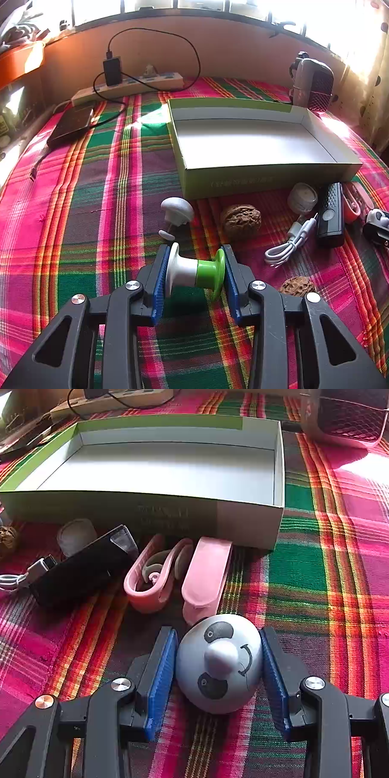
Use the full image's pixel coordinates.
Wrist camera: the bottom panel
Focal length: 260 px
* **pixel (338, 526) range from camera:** 17 centimetres
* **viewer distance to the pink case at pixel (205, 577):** 12 centimetres
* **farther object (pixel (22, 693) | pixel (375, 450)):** pixel (375, 450)
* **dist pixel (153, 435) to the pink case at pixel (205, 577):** 21 centimetres
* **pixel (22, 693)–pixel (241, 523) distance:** 16 centimetres
